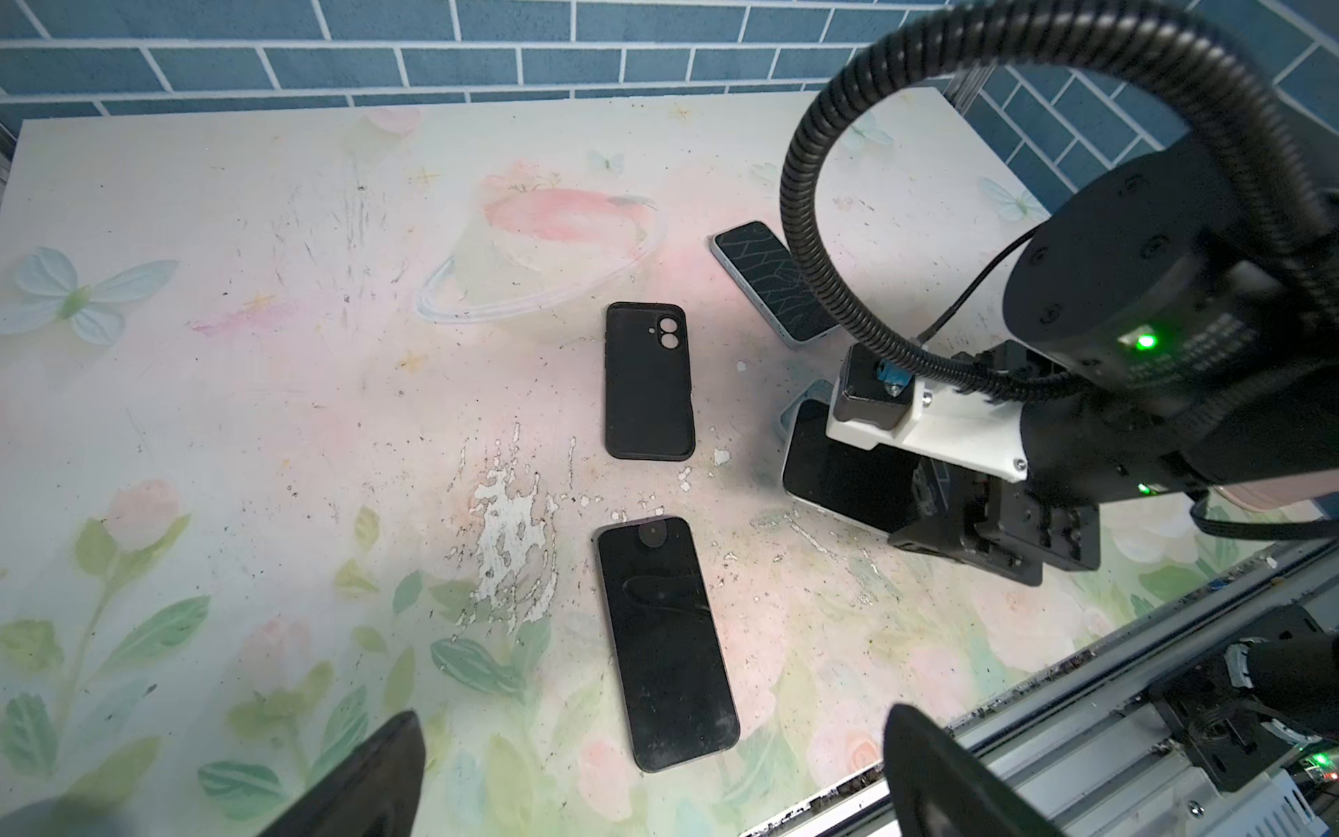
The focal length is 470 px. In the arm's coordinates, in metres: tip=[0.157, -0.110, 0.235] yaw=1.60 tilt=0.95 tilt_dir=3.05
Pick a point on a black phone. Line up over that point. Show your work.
Black phone: at (667, 649)
Where the gripper would land: (582, 722)
Error right in the picture ≈ 0.053 m
Error up in the picture ≈ 0.039 m
Picture right, in the arm's axes = (cos(yaw), sin(yaw)) = (cos(1.60), sin(1.60)) = (-0.029, 1.000)
Picture up, in the arm's axes = (-sin(yaw), cos(yaw)) = (-1.000, -0.029)
Move = error right · picture right + error up · picture up = 0.053 · (-0.029, 1.000) + 0.039 · (-1.000, -0.029) = (-0.041, 0.052) m
New position = tip + move = (0.157, -0.110) + (-0.041, 0.052) = (0.116, -0.058) m
Length of the move = √((-0.041)² + 0.052²) = 0.066 m
Lined up before moving (within 0.02 m)? 0.066 ≥ 0.02, so no
